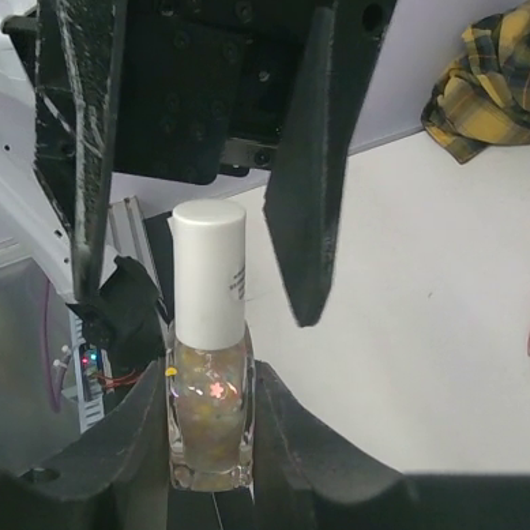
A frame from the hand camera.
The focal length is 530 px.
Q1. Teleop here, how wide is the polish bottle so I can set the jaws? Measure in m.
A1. 0.019 m

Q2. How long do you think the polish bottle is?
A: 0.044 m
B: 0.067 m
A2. B

